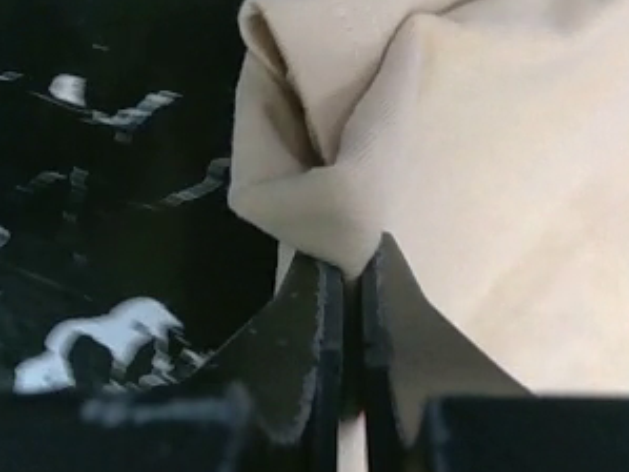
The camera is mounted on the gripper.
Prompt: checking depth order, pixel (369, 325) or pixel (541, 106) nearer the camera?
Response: pixel (369, 325)

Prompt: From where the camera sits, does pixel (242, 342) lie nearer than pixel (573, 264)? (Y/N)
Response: Y

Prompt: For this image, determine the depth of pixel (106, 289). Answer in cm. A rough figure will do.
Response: 19

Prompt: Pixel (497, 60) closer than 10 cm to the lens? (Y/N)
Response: N

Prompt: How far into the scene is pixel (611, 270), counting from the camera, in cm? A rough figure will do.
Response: 24

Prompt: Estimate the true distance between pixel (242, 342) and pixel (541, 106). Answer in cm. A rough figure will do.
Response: 13

